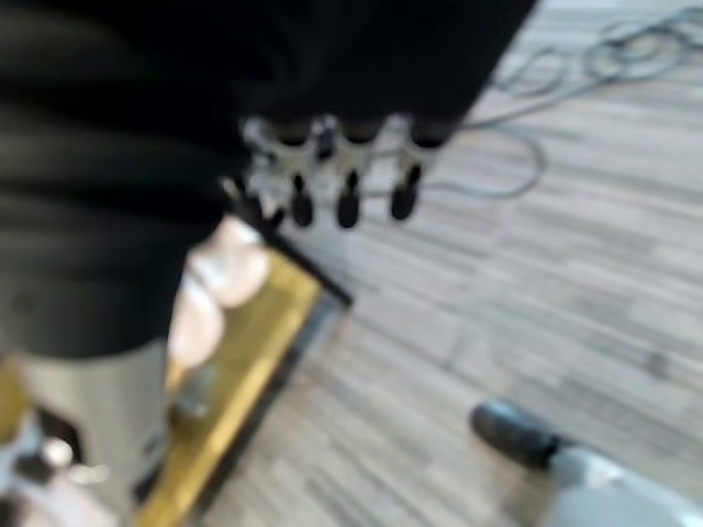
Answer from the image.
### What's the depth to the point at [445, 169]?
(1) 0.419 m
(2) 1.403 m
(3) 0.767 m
3

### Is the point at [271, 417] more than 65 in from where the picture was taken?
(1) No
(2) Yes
1

